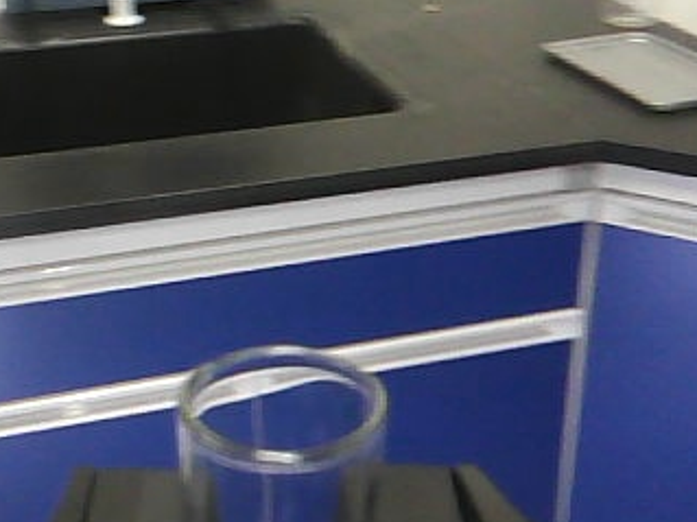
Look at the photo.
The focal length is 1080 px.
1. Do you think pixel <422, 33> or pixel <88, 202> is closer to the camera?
Pixel <88, 202>.
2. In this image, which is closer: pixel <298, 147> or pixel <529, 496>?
Pixel <298, 147>.
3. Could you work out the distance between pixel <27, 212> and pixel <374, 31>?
0.7 metres.
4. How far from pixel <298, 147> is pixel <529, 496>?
0.6 metres.
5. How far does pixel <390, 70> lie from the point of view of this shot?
1.3 metres.
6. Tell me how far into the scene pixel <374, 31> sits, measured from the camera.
1.5 metres.
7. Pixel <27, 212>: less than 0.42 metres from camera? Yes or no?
No.
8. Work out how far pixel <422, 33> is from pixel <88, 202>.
0.6 metres.
